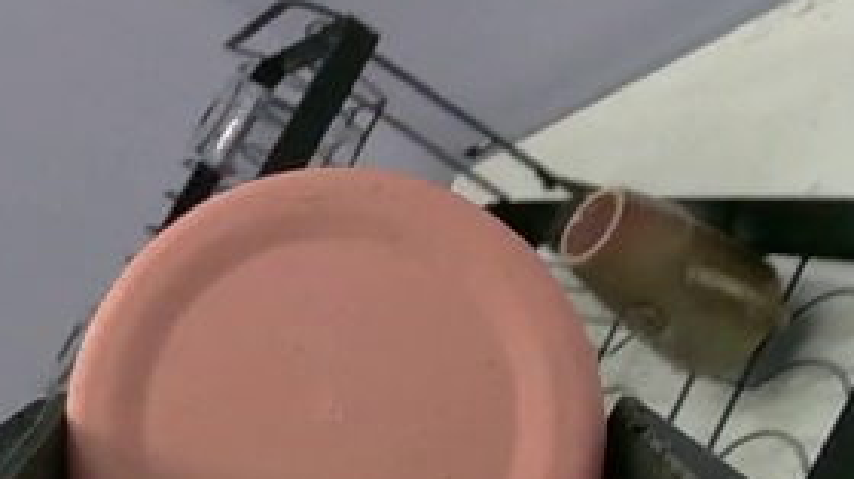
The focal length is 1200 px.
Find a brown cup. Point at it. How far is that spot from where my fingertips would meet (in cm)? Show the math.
Where the fingertips would meet: pixel (342, 392), depth ~ 14.9 cm
Brown cup: pixel (684, 288), depth ~ 52.5 cm
Forward = object depth - fingertip depth = 52.5 - 14.9 = 37.6 cm
Right of the fingertips ~ 14.6 cm
Down from the fingertips ~ 0.0 cm
Distance = sqrt(forward**2 + right**2 + down**2) = sqrt(37.6**2 + 14.6**2 + 0.0**2) = 40.3 cm
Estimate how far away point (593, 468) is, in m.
0.13
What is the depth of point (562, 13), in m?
0.88
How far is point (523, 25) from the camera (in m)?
0.91
